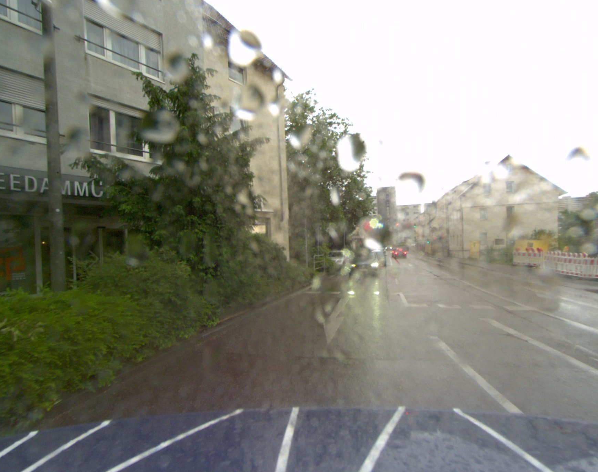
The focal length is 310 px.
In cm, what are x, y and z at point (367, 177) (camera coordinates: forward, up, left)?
(3414, 621, -730)

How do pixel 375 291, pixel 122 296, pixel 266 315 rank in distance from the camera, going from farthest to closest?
pixel 375 291 → pixel 266 315 → pixel 122 296

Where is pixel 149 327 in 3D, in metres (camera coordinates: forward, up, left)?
(4.50, -1.34, 2.18)

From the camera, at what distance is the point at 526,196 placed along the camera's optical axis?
35.7m

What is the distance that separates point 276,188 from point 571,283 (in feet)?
48.1

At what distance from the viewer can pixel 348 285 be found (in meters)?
15.3

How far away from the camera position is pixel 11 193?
22.7 feet

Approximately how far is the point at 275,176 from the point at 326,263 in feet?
20.0

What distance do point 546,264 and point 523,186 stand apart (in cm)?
2095

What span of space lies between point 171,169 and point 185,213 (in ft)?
3.13

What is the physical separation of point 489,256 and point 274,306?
29389mm

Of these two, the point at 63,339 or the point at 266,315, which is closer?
the point at 63,339

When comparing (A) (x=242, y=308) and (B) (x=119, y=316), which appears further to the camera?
(A) (x=242, y=308)

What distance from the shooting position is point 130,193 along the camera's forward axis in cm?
690

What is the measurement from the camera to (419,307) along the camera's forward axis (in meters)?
8.92

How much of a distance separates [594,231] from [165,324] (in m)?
37.7

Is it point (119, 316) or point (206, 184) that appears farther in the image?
point (206, 184)

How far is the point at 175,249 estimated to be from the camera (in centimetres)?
588

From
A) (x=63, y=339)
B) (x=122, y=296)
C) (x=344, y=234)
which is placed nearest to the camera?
(x=63, y=339)

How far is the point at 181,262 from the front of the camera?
589 centimetres

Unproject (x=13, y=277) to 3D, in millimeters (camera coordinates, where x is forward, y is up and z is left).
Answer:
(9099, -1234, 8380)

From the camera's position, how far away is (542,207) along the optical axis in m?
35.4

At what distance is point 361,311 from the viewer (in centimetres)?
848
